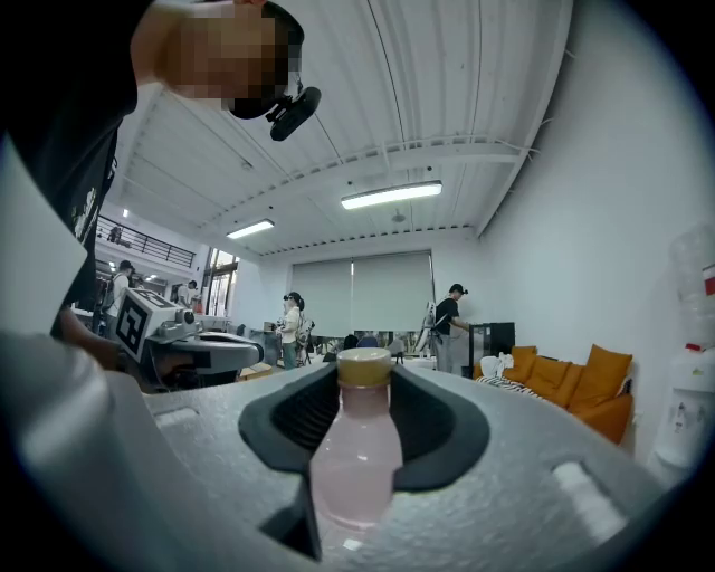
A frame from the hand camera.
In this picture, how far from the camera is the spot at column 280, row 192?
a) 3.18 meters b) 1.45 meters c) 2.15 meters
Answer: c
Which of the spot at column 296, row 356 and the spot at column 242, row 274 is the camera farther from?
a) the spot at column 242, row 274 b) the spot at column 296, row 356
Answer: a
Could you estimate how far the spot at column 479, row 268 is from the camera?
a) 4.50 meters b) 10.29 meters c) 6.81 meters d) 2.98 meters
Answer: d
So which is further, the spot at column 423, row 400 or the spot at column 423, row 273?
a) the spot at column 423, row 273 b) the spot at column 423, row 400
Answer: a
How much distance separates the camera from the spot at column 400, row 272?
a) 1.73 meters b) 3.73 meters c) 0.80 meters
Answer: b
